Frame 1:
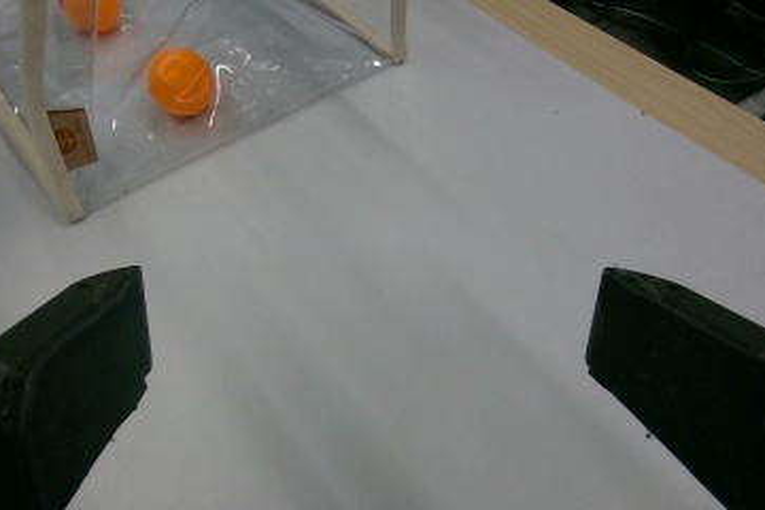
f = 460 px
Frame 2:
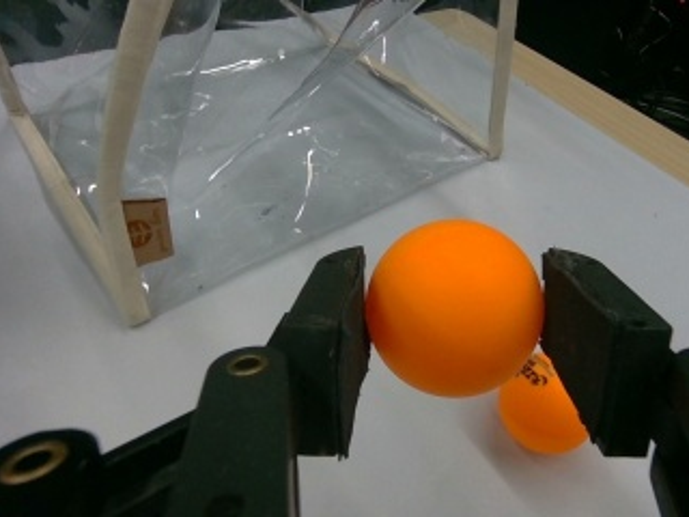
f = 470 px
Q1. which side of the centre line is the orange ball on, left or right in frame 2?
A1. Right.

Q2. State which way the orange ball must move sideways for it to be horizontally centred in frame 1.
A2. Right.

